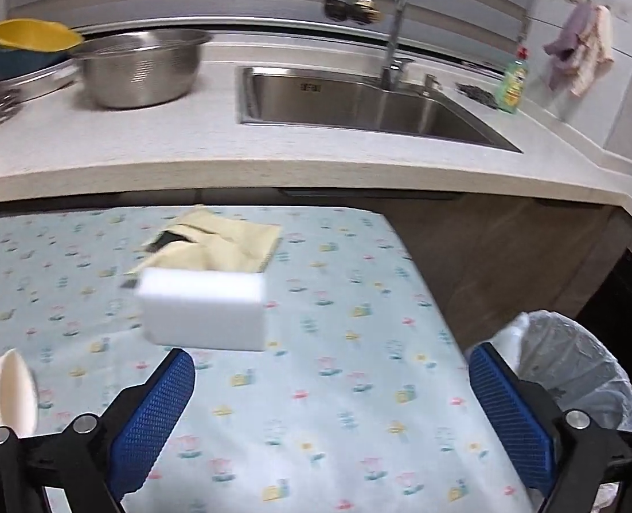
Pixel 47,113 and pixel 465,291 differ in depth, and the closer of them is pixel 47,113.
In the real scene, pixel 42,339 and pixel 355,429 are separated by 300 mm, point to point.
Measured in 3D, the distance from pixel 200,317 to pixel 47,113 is 576 mm.
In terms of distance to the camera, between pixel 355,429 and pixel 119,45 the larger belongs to pixel 119,45.
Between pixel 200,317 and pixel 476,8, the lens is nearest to pixel 200,317.
